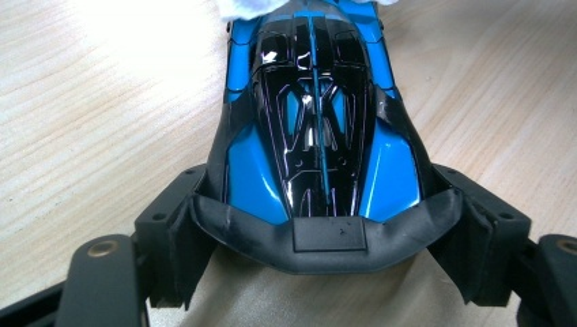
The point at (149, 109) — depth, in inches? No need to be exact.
~5 in

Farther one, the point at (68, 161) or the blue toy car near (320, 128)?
The point at (68, 161)

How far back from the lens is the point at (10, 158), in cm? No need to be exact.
~12 cm

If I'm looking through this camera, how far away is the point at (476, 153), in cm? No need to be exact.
~12 cm

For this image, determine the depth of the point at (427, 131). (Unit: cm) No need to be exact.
~13 cm

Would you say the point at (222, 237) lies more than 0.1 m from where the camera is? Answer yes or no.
No

